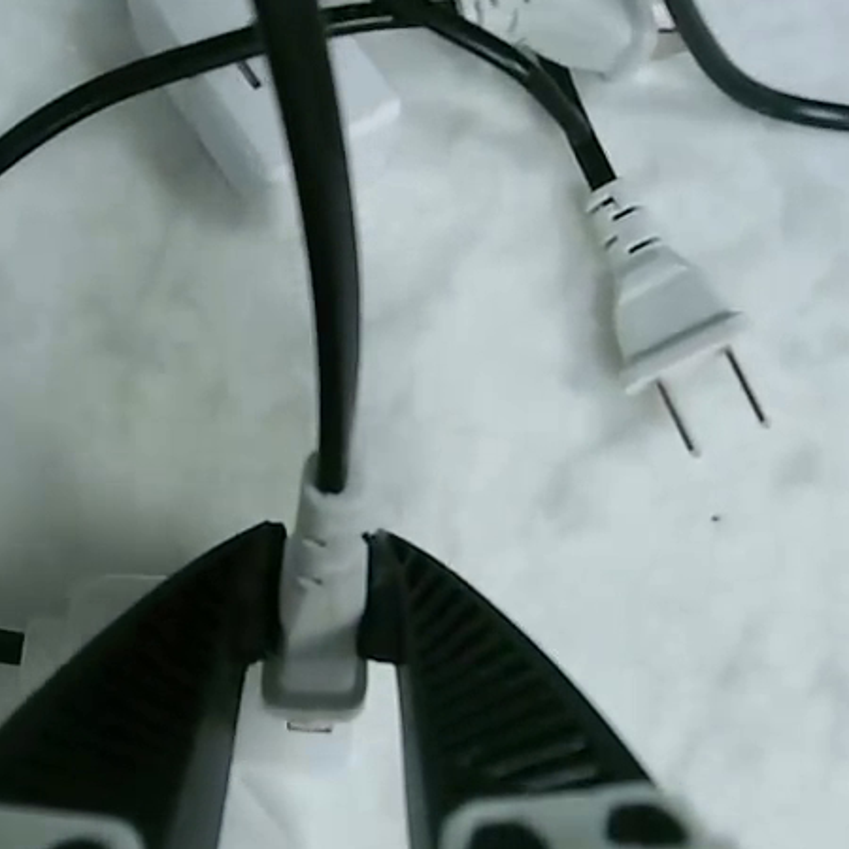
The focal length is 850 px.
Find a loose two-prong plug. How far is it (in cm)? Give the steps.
Position in the image: (666, 312)
Edge pixels: (615, 329), (719, 303)
Size in the image = sqrt((719 - 615)^2 + (329 - 303)^2) = 107 px
True size: about 1.6 cm
Distance = focal length * true size / size in the image = 850 * 1.6 / 107 = 12.7 cm
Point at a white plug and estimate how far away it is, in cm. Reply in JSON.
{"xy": [317, 612], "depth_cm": 12.3}
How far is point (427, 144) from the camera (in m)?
0.148
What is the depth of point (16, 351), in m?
0.142
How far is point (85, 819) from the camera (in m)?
0.076
